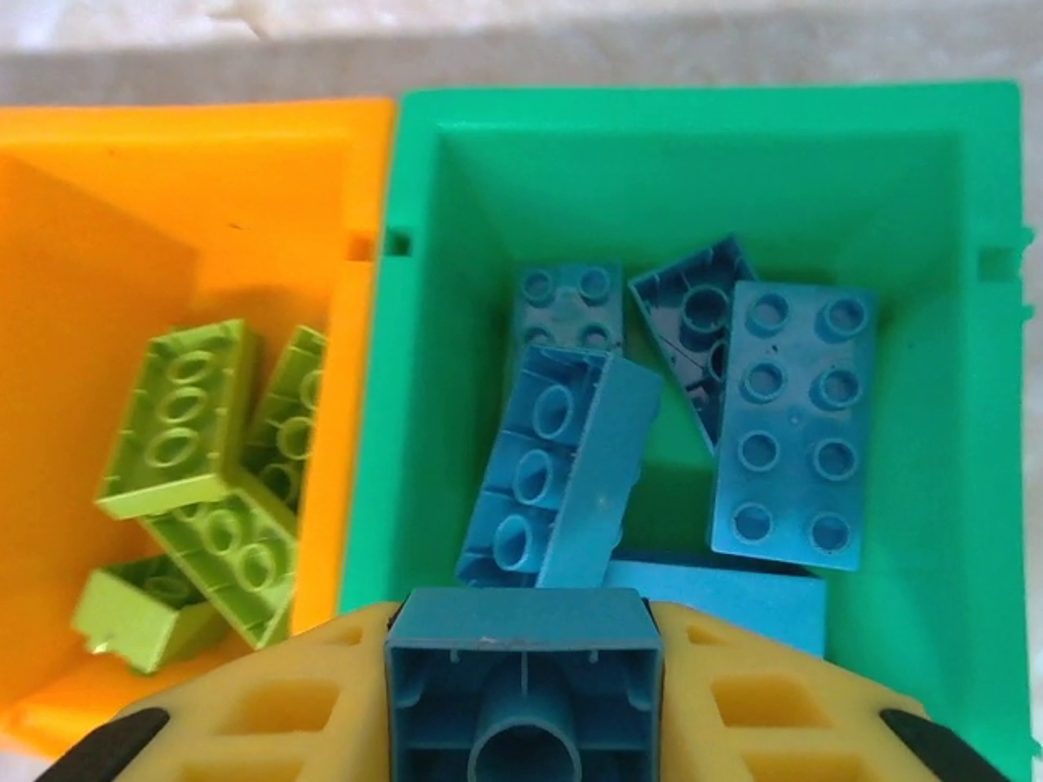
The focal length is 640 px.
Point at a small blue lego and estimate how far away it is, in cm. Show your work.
Position in the image: (525, 644)
Edge pixels: (388, 684), (660, 684)
Span in the image = 660 - 388 = 272 px
Real span ~ 2.9 cm
Depth = focal length * real span / span in the image = 640 * 2.9 / 272 = 6.8 cm
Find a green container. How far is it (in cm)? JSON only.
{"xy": [421, 326], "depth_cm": 13.2}
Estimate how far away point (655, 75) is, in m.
0.211
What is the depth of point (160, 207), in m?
0.189
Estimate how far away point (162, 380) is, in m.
0.197
